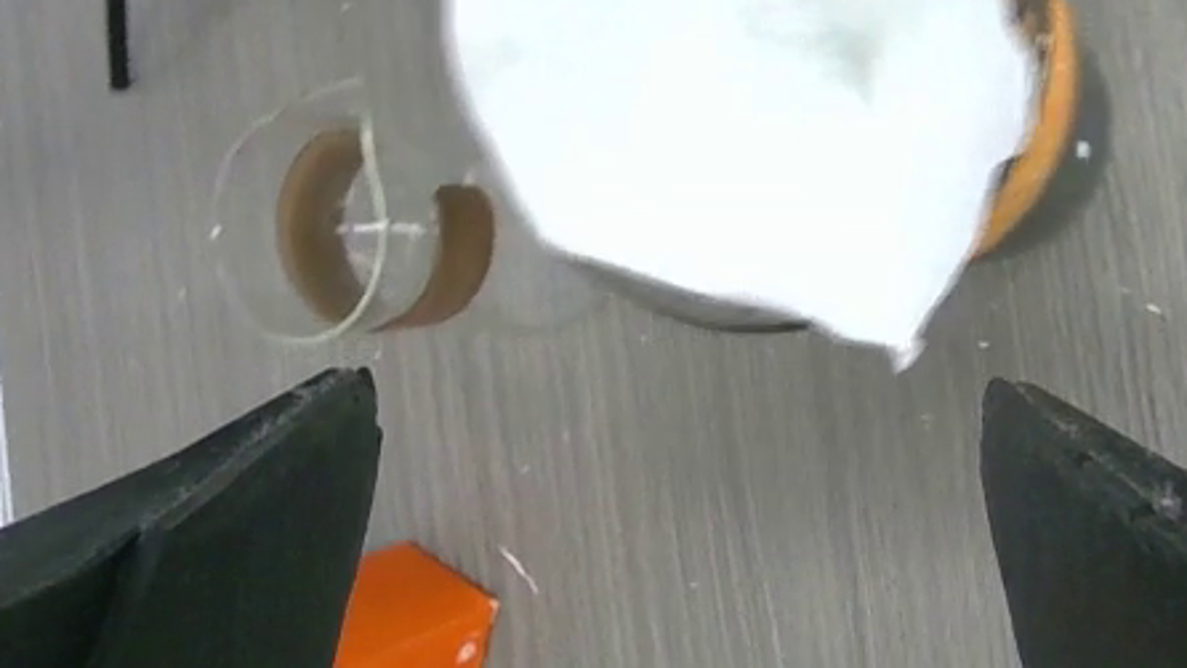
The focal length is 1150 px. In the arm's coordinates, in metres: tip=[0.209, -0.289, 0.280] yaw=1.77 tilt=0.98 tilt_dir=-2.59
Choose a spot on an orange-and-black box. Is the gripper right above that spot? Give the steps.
Orange-and-black box: pixel (416, 624)
Spot straight below the gripper: (1040, 329)
Offset right in the image ≈ -0.226 m
Offset up in the image ≈ -0.115 m
Image right, in the arm's axes = (cos(yaw), sin(yaw)) = (cos(1.77), sin(1.77)) = (-0.198, 0.980)
Image up, in the arm's axes = (-sin(yaw), cos(yaw)) = (-0.980, -0.198)
Move = offset right * image right + offset up * image up = -0.226 * (-0.198, 0.980) + (-0.115) * (-0.980, -0.198) = (0.157, -0.199) m
New position = tip + move = (0.209, -0.289) + (0.157, -0.199) = (0.366, -0.488) m
Distance to move = sqrt(0.157^2 + (-0.199)^2) = 0.253 m
Lined up (within 0.02 m)? 0.253 >= 0.02, so no
